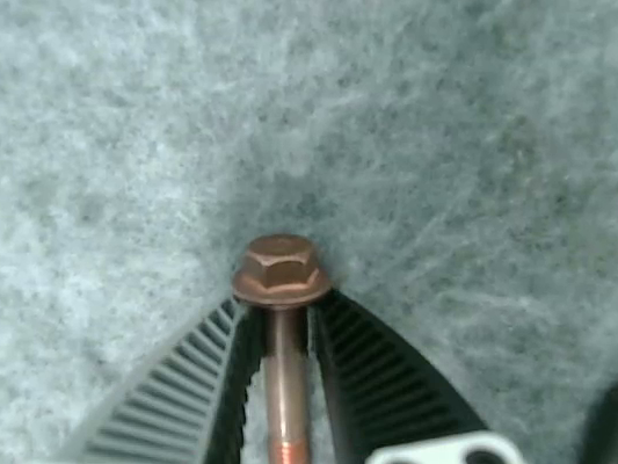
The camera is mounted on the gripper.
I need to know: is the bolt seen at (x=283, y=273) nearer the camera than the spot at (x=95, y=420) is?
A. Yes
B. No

B

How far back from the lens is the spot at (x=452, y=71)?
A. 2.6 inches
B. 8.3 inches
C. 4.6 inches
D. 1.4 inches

C

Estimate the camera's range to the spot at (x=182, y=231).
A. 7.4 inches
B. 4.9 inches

B

